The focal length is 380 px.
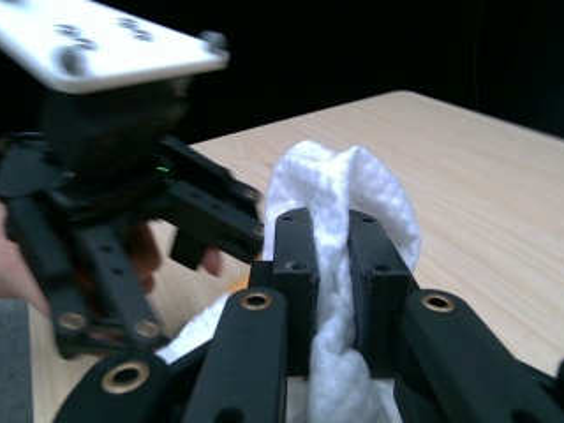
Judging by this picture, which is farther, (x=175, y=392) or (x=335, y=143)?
(x=335, y=143)

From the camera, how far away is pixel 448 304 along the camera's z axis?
0.065 metres

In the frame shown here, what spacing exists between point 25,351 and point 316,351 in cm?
127.8

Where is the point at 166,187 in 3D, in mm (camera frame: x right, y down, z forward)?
(-52, -11, 172)

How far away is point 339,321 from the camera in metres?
0.079

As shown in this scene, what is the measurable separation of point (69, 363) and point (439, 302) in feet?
0.840

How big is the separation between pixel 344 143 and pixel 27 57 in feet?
1.383

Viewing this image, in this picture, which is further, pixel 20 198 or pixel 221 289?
pixel 221 289

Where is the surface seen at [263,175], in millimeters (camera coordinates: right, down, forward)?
(-21, -41, 440)

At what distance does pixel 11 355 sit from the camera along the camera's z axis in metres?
1.056

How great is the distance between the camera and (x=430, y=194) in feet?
1.281

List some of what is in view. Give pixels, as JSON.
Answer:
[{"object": "white cloth", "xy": [344, 187]}]

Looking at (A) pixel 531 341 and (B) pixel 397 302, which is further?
(A) pixel 531 341

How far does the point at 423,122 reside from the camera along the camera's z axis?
55.2 centimetres

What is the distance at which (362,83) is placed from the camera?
1079 mm

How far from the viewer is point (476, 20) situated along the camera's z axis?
128.9 centimetres

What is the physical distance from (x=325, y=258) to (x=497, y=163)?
16.97 inches

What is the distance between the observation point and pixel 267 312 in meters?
0.065
